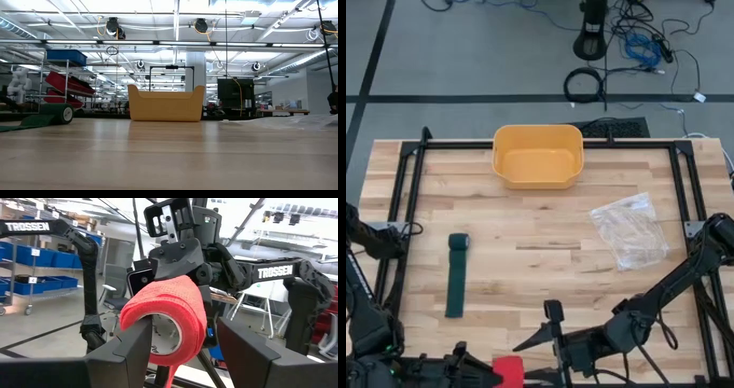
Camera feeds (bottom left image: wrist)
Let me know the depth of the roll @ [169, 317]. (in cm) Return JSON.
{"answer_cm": 9.5}
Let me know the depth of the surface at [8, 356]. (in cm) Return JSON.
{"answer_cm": 173.2}
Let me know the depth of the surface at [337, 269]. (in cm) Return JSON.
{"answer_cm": 413.9}
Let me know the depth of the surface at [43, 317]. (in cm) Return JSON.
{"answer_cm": 276.7}
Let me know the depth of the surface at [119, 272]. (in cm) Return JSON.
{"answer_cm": 293.4}
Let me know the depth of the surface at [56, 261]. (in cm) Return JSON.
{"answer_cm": 308.2}
